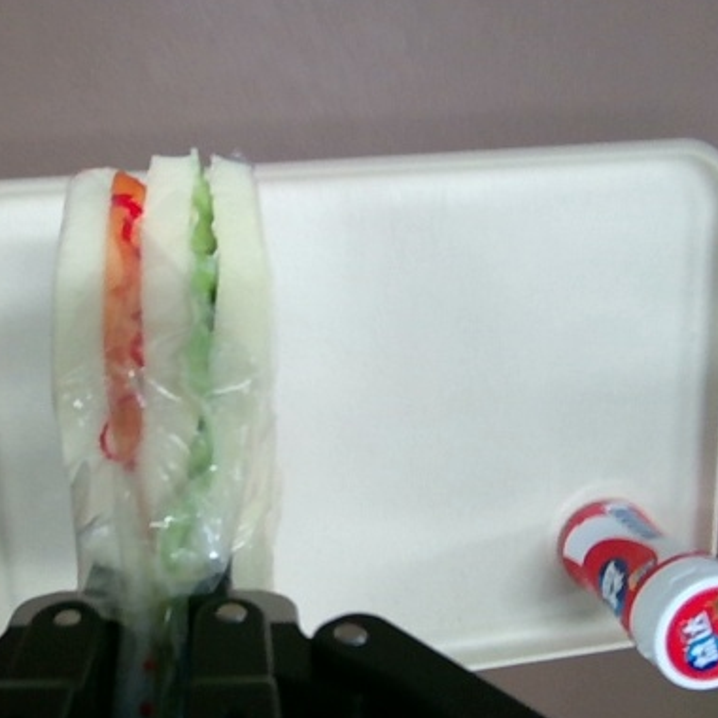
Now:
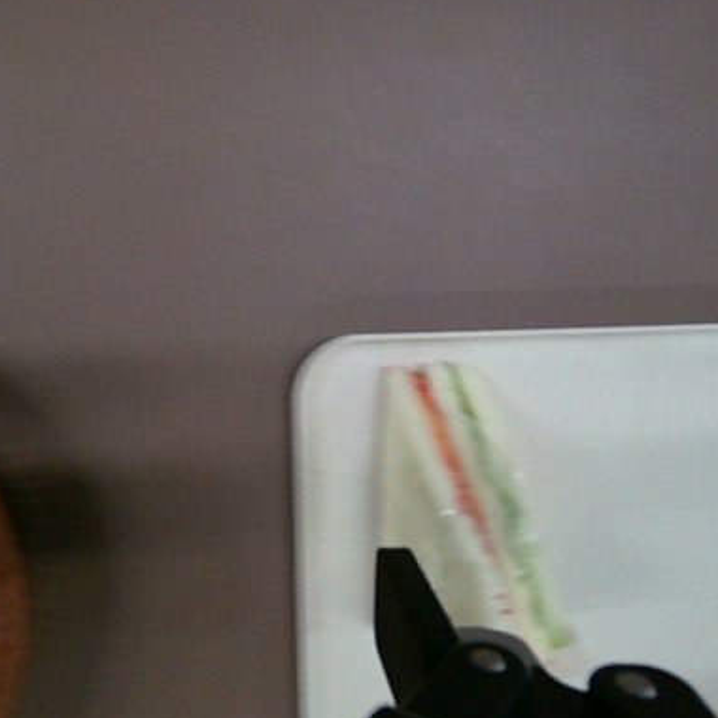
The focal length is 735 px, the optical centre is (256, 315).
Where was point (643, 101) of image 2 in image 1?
out of view
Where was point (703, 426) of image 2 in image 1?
[428, 281]
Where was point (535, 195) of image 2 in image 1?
[216, 14]
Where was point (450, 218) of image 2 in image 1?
[115, 43]
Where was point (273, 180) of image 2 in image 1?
out of view
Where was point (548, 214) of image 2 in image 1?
[234, 37]
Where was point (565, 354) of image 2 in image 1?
[265, 204]
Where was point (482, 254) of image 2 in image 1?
[158, 87]
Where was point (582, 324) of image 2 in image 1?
[283, 168]
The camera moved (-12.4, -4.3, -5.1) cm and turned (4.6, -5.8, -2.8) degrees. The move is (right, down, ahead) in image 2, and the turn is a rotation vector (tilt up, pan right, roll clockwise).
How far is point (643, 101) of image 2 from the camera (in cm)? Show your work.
Match in image 1: out of view, so can't triangulate
Estimated depth ≈ 37.6 cm
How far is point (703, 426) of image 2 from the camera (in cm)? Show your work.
Match in image 1: (428, 281)
Lens distortion: small
Without the rotation = (428, 281) rotated by (-4.6, 5.8, 2.8) degrees = (509, 350)
Shift in x = 509 - 703 = -194 px
Pixels from centre = 509 - 256 = 253 px
Depth = (focal length * move right - pixels from centre * move ahead) / shift = (735 * (-12.4) - 253 * (-5.1)) / (-194) = (-9114 - (-1290.3)) / (-194) = -7823.7 / (-194) = 40.3 cm
